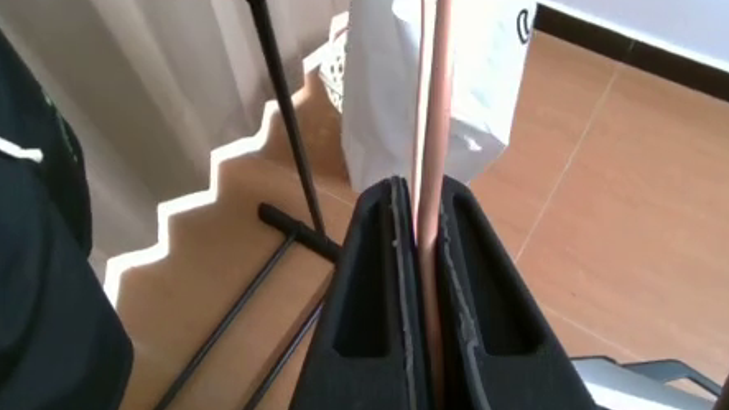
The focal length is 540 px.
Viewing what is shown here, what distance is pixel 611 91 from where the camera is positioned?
1.502m

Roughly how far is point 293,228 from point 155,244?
14.00 inches

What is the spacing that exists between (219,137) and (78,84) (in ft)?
1.437

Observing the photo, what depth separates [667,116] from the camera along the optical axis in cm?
143.2

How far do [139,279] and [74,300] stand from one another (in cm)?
82.5

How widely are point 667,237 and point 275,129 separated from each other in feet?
3.431

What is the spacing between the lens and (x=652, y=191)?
132.1 cm

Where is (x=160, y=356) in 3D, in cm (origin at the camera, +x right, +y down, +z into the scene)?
(-45.7, 33.8, 119.0)

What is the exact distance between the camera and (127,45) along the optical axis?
1.071m

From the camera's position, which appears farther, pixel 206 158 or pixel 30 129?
pixel 206 158

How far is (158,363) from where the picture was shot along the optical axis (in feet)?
3.883

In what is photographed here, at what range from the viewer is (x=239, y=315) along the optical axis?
123.4 centimetres

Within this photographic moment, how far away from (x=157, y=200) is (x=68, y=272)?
0.863m

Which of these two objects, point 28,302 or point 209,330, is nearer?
point 28,302

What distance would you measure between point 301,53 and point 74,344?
1201 millimetres

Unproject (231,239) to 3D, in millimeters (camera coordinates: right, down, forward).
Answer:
(-334, 86, 1340)

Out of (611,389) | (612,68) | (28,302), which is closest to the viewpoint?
(28,302)

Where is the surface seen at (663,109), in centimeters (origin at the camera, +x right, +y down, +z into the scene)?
(80.9, -25.9, 144.2)

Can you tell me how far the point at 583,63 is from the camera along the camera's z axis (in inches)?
61.85

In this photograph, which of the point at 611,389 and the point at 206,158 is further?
the point at 206,158

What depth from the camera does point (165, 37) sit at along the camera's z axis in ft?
3.721

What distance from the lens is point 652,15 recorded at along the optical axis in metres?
1.368

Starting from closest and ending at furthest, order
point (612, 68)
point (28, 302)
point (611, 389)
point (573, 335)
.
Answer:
1. point (28, 302)
2. point (611, 389)
3. point (573, 335)
4. point (612, 68)
